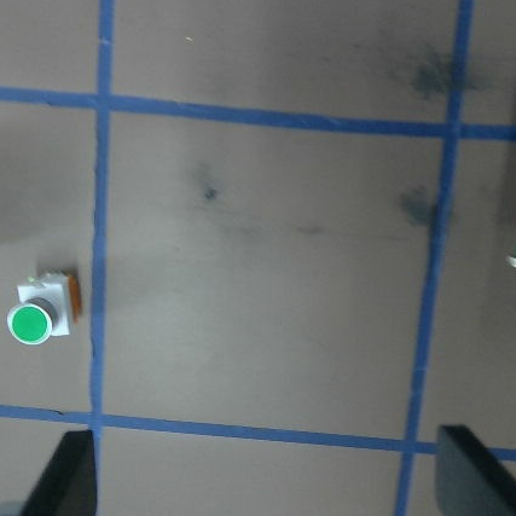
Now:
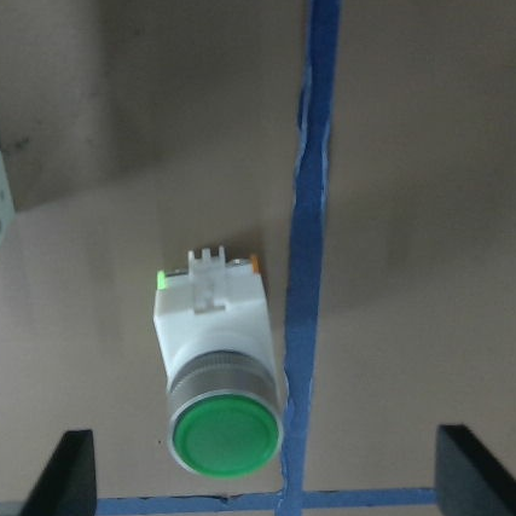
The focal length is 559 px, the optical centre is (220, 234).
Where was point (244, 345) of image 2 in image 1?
[48, 298]
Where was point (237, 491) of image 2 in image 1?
[67, 408]
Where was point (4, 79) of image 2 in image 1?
out of view
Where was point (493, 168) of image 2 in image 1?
[175, 248]
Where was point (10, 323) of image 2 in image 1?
out of view
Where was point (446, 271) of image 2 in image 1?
[160, 293]
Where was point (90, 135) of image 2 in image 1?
[12, 220]
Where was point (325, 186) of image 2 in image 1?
[105, 249]
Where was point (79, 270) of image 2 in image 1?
[1, 277]
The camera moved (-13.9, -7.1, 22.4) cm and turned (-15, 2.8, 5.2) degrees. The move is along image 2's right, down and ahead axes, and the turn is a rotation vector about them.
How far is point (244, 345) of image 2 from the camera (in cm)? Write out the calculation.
Match in image 1: (48, 298)
Lens distortion: small
Corrected for the turn = (48, 298) rotated by (15, -2.8, -5.2) degrees = (17, 168)
Parallax in x = 17 − 244 = -227 px
Pixels from centre = 17 − 220 = -203 px
Depth = (focal length × move right − pixels from centre × move ahead) ÷ parallax = (559 × (-13.9) − (-203) × 22.4) ÷ (-227) = (-7770.1 − (-4547.2)) ÷ (-227) = -3222.9 ÷ (-227) = 14.2 cm
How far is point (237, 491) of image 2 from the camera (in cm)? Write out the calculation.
Match in image 1: (67, 408)
Lens distortion: small
Corrected for the turn = (67, 408) rotated by (15, -2.8, -5.2) degrees = (55, 272)
Parallax in y = 272 − 491 = -219 px
Pixels from centre = 272 − 234 = 38 px
Depth = (focal length × move down − pixels from centre × move ahead) ÷ parallax = (559 × (-7.1) − 38 × 22.4) ÷ (-219) = (-3968.9 − 851.2) ÷ (-219) = -4820.1 ÷ (-219) = 22.0 cm
